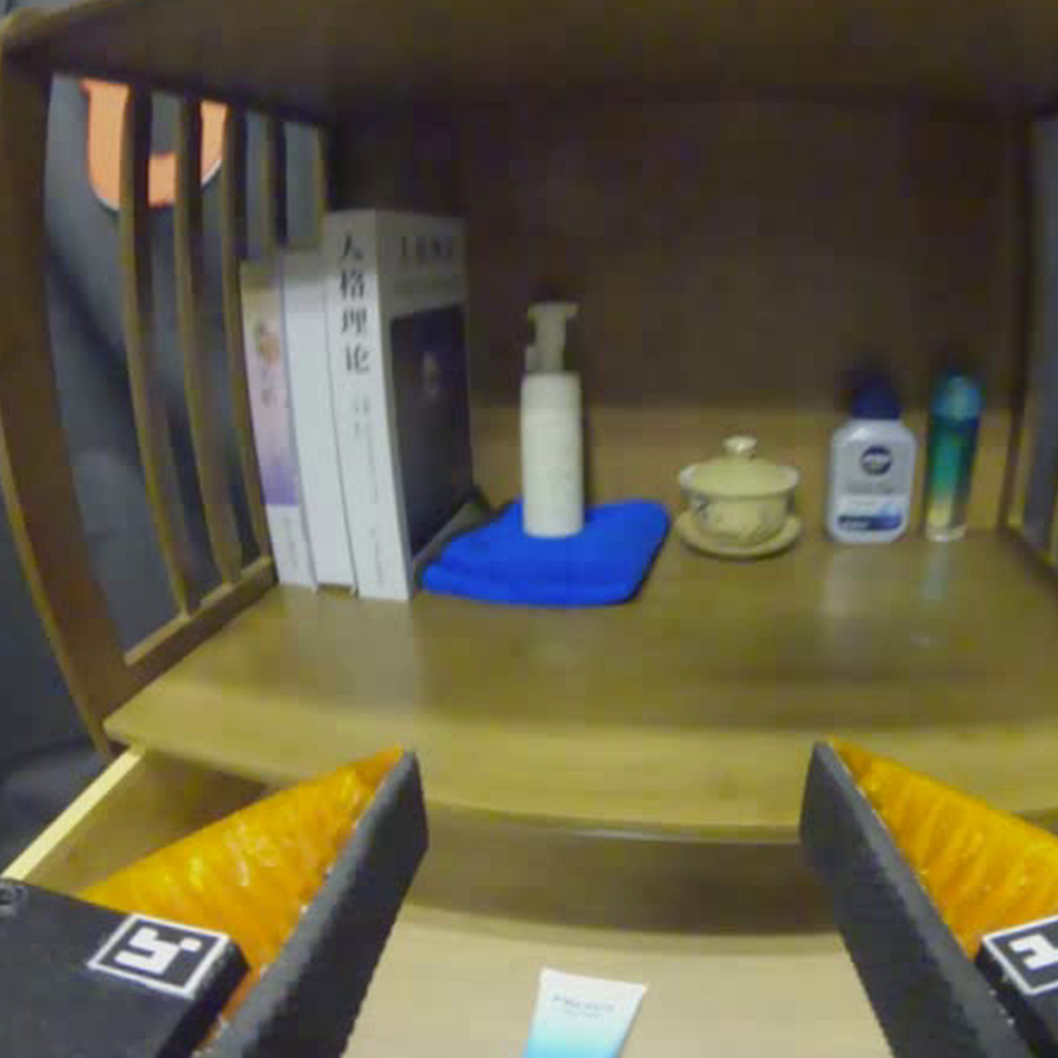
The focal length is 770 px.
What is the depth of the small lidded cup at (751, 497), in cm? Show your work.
Physical span ≈ 7.9 cm
Opposite edges: (681, 497), (798, 497)
Span in the image = 798 - 681 = 117 px
Distance from the camera = focal length * physical span / span in the image = 770 * 7.9 / 117 = 52.0 cm
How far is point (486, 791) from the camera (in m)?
0.28
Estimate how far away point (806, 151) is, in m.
0.50
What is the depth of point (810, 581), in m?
0.49
